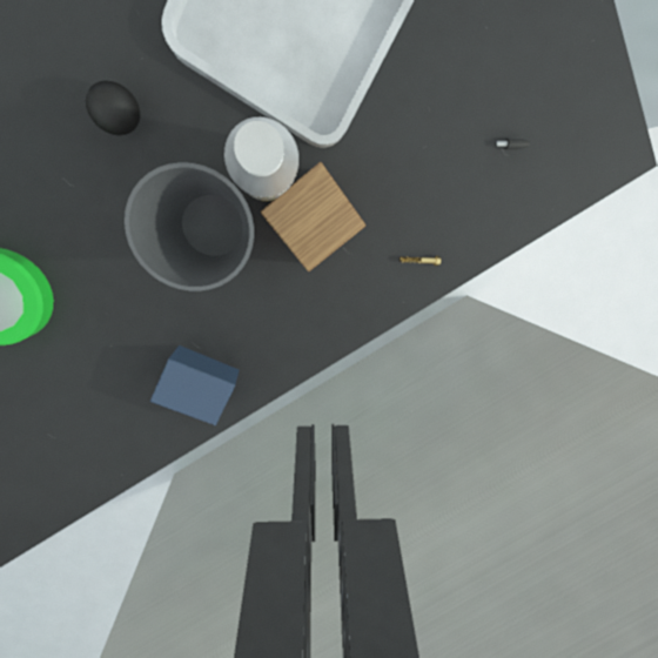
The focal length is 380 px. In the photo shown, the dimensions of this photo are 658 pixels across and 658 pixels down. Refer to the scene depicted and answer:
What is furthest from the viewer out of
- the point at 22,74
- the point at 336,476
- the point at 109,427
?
the point at 109,427

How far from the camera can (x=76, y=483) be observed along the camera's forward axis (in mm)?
432

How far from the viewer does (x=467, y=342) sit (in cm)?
100.9

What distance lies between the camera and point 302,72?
0.341 meters

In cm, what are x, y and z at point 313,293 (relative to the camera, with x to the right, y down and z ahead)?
(-1.7, -3.8, 40.3)

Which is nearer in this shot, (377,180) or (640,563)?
(377,180)

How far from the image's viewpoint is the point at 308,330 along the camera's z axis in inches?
16.31

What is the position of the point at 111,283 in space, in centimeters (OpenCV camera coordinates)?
(-21.5, -4.5, 37.5)

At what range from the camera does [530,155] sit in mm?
390

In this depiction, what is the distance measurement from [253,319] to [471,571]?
457 mm

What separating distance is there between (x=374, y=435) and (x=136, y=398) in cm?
59.6

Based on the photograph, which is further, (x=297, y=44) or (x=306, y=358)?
(x=306, y=358)

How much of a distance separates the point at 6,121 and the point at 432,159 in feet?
1.264

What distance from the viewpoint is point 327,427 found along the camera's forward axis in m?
1.028

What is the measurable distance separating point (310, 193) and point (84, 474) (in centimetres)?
39.8

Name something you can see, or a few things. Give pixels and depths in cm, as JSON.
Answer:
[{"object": "bottle", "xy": [261, 158], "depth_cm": 23.4}, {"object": "cup", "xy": [189, 226], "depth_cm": 36.5}, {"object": "block", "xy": [195, 385], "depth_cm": 37.3}, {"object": "ball", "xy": [113, 108], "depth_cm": 30.1}, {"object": "bolt", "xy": [422, 260], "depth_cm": 40.0}, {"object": "cube", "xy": [314, 217], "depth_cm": 32.0}]

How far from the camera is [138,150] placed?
0.345 meters

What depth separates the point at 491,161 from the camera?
0.387m
